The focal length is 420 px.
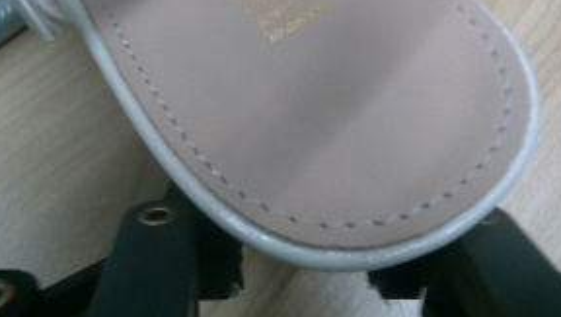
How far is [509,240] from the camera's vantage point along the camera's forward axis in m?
0.072

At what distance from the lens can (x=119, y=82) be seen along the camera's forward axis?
80mm

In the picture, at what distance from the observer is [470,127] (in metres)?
0.080

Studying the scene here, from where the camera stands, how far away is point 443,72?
0.086 m

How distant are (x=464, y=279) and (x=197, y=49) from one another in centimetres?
6.5

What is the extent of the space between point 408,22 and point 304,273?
6.7 centimetres

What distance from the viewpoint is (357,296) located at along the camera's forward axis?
11.3cm

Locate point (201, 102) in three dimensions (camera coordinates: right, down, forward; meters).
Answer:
(-0.015, -0.011, 0.081)

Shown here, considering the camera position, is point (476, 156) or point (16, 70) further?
point (16, 70)

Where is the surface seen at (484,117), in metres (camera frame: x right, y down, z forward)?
(0.039, -0.008, 0.081)

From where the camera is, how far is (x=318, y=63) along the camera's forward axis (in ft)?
0.282

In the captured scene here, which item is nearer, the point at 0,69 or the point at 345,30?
the point at 345,30

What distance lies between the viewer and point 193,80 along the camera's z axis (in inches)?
3.26

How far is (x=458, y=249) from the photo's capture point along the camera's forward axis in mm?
71

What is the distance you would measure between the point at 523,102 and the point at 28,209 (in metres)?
0.120

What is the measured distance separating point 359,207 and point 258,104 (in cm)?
2.7

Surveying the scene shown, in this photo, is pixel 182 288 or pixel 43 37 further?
pixel 43 37

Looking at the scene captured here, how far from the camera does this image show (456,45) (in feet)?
0.291

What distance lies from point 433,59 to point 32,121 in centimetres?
10.6

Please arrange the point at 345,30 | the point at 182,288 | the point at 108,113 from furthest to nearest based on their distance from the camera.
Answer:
the point at 108,113 → the point at 345,30 → the point at 182,288

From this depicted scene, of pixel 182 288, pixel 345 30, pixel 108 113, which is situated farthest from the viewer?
pixel 108 113

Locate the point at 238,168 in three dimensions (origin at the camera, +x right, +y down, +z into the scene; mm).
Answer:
(-8, 2, 75)

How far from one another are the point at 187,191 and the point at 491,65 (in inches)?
2.57
